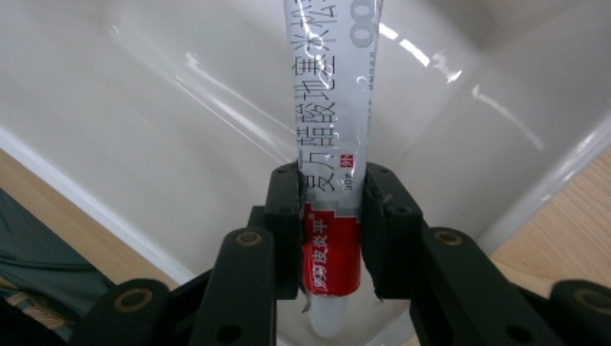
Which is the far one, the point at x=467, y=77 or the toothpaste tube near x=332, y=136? The point at x=467, y=77.
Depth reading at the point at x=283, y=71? 8.0 inches.
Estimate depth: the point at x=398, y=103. 7.7 inches.
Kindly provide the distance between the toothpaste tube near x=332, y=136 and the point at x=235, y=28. 5.9 inches.
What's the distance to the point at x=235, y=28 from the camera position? 7.9 inches.
